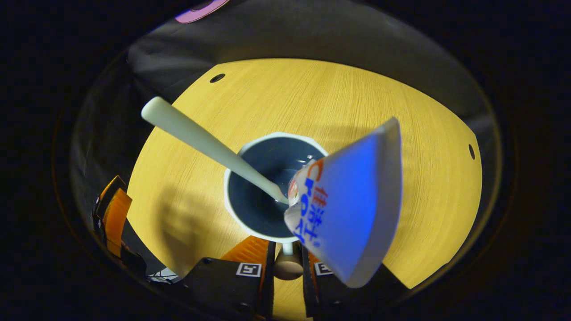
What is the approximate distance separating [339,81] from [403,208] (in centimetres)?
31.9

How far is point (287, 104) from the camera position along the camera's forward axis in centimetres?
25.1

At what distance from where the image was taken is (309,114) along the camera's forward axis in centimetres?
23.7

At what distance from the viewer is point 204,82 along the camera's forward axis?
340 millimetres

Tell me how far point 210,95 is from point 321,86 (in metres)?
0.285

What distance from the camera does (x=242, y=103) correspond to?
0.887 feet

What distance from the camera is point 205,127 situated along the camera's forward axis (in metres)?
0.263

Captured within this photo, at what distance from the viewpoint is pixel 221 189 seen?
0.214 metres

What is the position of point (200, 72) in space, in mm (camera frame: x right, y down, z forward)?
(-349, -422, 381)

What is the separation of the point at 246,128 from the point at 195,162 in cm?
12.6

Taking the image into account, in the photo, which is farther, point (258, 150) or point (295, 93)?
point (295, 93)

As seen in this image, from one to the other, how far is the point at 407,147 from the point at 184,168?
43.1 centimetres

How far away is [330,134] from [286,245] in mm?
192

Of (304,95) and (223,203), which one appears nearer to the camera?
(223,203)

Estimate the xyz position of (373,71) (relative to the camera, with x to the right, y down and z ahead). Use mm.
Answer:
(247, -299, 263)

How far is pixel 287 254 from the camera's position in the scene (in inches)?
3.25

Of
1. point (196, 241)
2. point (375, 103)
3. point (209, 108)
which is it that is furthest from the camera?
point (209, 108)

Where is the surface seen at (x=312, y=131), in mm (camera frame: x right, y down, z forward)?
(43, -60, 225)

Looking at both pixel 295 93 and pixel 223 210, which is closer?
pixel 223 210

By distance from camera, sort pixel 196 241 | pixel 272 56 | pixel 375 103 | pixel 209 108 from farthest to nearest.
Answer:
1. pixel 272 56
2. pixel 209 108
3. pixel 375 103
4. pixel 196 241

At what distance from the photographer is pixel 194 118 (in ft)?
0.923

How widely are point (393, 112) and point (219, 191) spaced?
0.376m

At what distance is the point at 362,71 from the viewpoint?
0.893ft
